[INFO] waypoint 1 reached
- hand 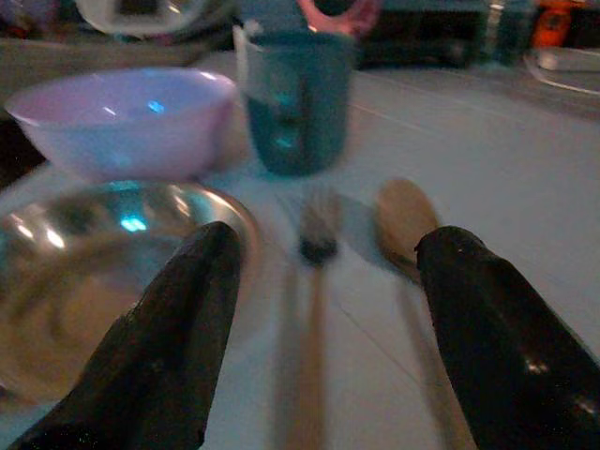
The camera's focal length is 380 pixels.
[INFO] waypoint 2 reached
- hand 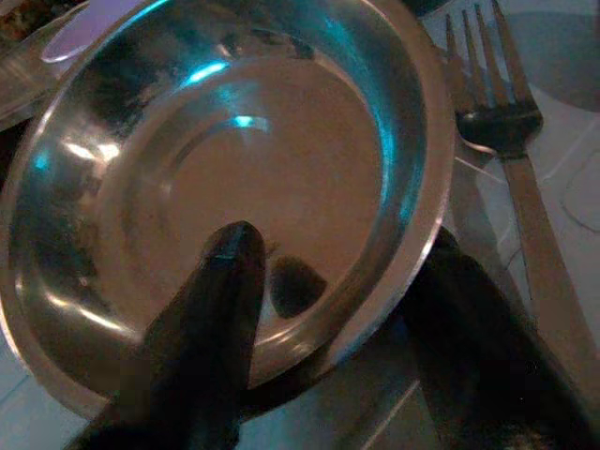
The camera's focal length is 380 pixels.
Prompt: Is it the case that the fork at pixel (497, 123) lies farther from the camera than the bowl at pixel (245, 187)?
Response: Nope.

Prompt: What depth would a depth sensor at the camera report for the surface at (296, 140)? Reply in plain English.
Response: Roughly 133 millimeters from the viewpoint.

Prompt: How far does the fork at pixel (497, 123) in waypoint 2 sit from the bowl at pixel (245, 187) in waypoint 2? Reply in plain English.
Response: Just about 84 millimeters.

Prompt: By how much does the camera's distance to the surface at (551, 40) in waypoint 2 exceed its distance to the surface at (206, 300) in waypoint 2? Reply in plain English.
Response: by 52 millimeters

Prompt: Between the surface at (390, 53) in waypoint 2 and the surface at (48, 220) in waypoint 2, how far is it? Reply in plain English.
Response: My estimate is 139 millimeters.

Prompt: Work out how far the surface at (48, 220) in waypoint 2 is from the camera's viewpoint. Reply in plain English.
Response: Its depth is about 148 millimeters.

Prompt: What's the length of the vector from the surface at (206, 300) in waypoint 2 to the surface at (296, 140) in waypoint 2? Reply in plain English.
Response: Approximately 79 millimeters.

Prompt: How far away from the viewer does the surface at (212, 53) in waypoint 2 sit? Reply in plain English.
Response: 155 millimeters, roughly.

